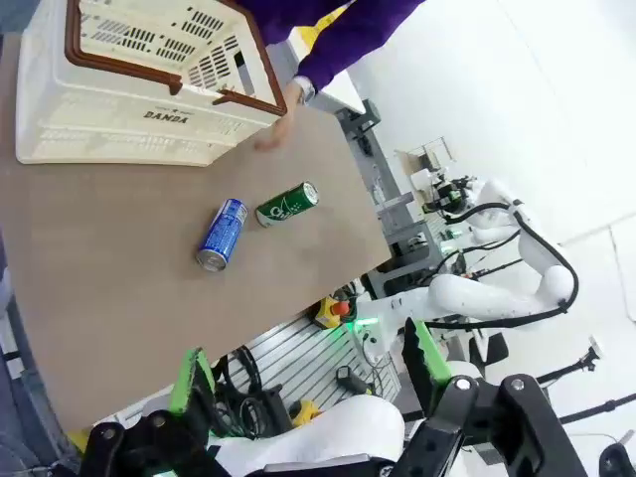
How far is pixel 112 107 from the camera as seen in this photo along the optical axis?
14.02 inches

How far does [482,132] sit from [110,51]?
4439 mm

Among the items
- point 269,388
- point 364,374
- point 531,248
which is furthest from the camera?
point 364,374

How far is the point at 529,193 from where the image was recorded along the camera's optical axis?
3921mm

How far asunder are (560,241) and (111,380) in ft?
15.560

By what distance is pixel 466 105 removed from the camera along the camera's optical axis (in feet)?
13.437

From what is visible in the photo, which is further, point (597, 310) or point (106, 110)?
point (597, 310)

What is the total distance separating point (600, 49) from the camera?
9.675ft

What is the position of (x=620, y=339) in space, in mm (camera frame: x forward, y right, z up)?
(3486, 4018, -1251)

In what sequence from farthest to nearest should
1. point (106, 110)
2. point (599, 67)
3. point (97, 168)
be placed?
point (599, 67)
point (97, 168)
point (106, 110)

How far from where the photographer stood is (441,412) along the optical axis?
86mm

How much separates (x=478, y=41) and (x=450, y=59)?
46.2cm

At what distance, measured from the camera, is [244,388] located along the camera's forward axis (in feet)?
2.426

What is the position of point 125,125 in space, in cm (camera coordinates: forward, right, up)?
(40.7, -25.6, 15.8)

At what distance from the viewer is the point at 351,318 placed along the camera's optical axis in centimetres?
112.7

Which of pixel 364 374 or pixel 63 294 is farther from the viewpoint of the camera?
pixel 364 374

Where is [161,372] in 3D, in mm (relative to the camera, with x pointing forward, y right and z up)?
(449, -222, -177)

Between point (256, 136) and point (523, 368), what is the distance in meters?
4.997

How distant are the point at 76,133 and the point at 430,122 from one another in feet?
15.204

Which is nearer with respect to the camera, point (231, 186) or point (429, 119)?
point (231, 186)

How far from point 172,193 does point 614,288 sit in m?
4.994

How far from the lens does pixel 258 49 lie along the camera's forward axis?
0.576 m

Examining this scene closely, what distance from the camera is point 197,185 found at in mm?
631
